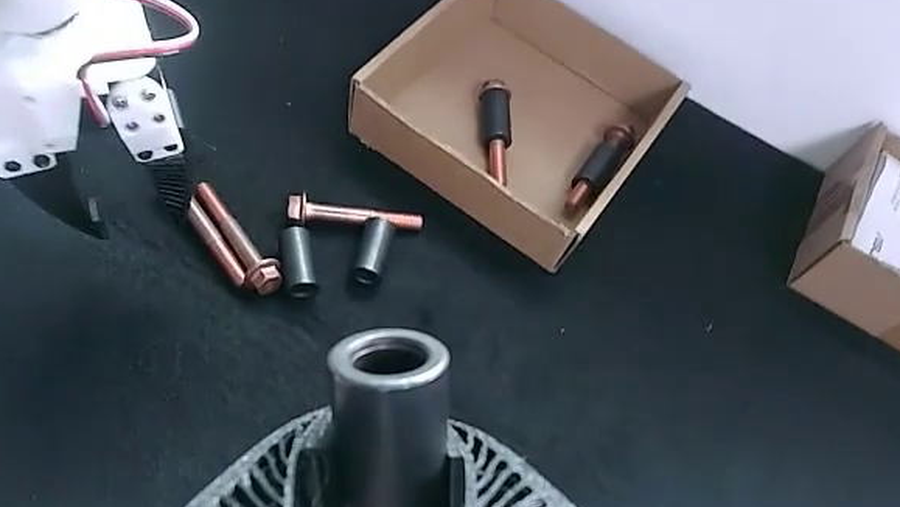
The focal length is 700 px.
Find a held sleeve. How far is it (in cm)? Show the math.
Position in the image: (387, 405)
Edge pixels: (324, 449), (446, 449)
Apparent span = 446 - 324 = 122 px
Physical span ≈ 2.1 cm
Depth = focal length × physical span / apparent span = 700 × 2.1 / 122 = 12.0 cm
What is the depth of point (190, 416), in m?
0.355
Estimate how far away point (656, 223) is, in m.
0.462
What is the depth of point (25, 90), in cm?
25.6
